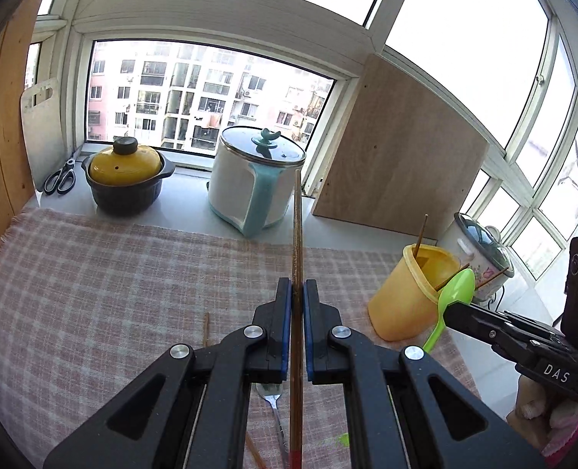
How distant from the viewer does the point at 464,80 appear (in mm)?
491

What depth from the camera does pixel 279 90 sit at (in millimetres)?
487

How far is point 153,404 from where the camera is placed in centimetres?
4.9

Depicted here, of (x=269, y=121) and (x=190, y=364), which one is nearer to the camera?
(x=190, y=364)

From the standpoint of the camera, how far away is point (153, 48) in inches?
13.43

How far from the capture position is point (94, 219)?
1.047 ft

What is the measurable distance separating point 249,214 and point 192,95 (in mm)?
351

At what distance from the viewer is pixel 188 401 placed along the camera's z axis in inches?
2.15

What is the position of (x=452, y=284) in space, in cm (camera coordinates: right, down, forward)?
(11.3, 3.6, 13.3)

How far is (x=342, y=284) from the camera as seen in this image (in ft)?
1.375

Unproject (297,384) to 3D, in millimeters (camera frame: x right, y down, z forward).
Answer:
(4, 77, 103)

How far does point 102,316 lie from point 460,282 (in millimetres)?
378

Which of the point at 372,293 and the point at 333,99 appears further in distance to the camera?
the point at 333,99

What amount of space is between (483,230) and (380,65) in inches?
21.44

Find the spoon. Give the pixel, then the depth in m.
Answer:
(453, 290), 0.130 m

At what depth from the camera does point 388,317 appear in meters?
0.332

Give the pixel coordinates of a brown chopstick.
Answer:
[296, 229]

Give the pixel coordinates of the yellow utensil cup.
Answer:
[413, 297]

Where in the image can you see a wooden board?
(398, 148)

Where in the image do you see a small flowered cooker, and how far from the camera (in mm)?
(482, 252), 441 mm

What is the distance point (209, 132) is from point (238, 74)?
16.3cm

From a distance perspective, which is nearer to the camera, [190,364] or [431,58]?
[190,364]

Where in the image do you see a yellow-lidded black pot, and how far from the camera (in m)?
[124, 175], 0.308 m
